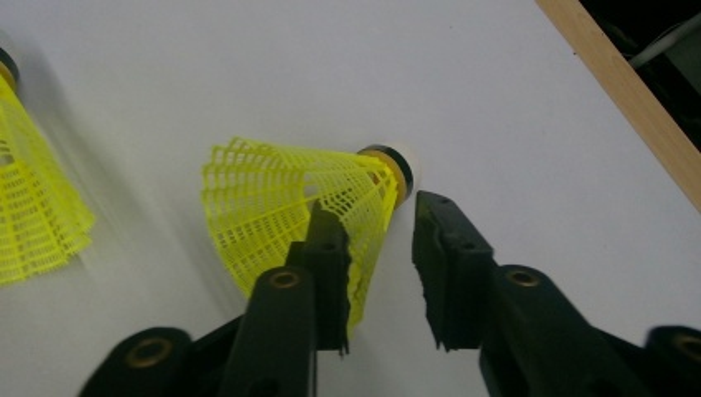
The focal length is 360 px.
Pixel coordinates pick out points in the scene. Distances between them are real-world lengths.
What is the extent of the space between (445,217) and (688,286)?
21.7cm

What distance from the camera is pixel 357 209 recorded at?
9.5 centimetres

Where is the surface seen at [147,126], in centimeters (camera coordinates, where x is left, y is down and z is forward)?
(7.8, -2.8, 13.8)

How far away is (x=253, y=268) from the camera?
0.355 ft

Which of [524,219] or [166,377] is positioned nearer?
[166,377]

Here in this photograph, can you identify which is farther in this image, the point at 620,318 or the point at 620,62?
the point at 620,62

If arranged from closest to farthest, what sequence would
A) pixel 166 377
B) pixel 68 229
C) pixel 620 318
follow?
1. pixel 166 377
2. pixel 68 229
3. pixel 620 318

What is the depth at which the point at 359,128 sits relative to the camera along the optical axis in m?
0.17

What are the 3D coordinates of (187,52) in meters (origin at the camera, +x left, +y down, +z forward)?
(0.070, -0.063, 0.155)

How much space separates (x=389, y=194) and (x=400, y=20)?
13.8cm

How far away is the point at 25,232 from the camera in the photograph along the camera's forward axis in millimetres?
111

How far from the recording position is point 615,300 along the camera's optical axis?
18.6cm

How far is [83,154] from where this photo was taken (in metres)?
0.13

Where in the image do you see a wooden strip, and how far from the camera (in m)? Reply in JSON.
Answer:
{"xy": [620, 81], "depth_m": 0.290}

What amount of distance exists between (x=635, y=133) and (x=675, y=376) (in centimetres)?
25.5

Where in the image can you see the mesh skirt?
[273, 199]

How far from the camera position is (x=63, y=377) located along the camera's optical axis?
0.10 m

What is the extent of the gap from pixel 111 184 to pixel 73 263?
29 mm

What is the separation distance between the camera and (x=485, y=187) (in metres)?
0.18
